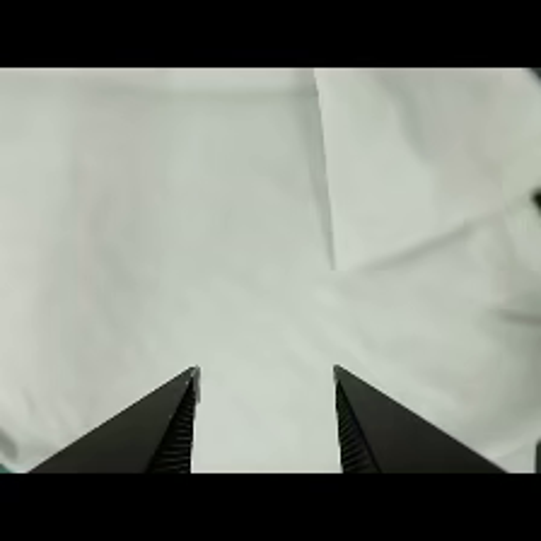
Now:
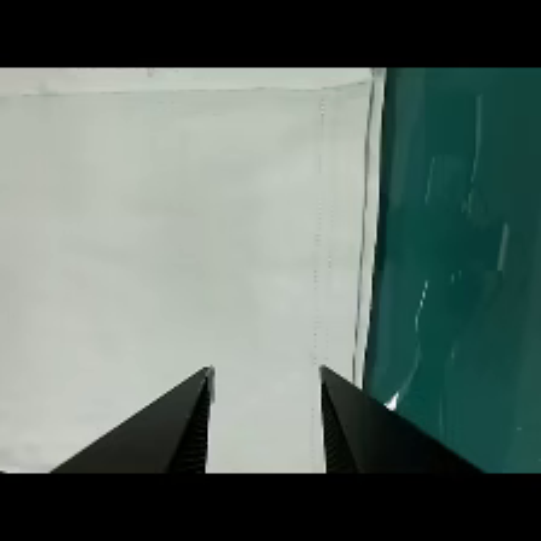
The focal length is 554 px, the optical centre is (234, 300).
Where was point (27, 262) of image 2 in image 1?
hidden
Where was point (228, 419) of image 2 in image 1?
out of view
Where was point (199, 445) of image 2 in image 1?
on the gripper
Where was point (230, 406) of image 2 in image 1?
out of view
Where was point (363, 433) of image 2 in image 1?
on the gripper
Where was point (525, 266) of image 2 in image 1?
out of view
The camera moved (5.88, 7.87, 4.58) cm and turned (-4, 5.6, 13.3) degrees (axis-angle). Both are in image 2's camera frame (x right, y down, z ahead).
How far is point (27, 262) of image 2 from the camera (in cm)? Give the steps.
Same point in image 1: hidden, so can't triangulate
Estimated depth ~ 32.6 cm
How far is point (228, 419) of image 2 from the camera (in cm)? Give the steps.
Same point in image 1: out of view, so can't triangulate
Estimated depth ~ 32.0 cm
